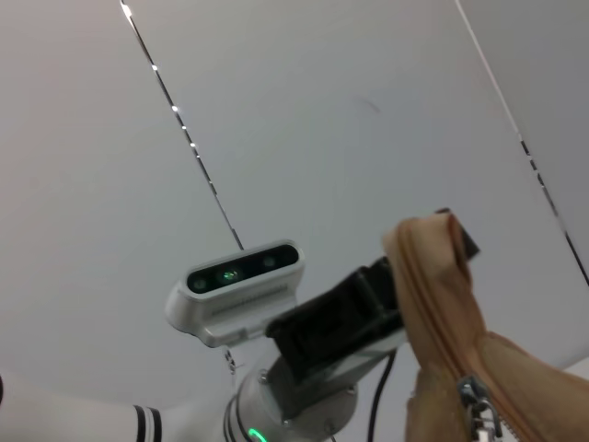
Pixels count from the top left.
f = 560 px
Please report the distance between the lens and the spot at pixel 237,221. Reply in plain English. 73.0cm, roughly.
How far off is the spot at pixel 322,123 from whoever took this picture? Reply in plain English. Approximately 74.6cm.
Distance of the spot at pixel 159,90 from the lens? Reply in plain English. The spot at pixel 159,90 sits about 72.5cm away.
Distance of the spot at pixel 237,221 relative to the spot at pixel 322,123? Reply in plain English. Around 17.3cm.
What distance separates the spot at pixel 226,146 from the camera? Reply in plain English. I'd say 73.2cm.
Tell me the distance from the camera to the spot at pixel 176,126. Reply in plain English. Estimated at 72.6cm.
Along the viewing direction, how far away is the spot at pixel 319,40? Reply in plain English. The depth is 75.0cm.
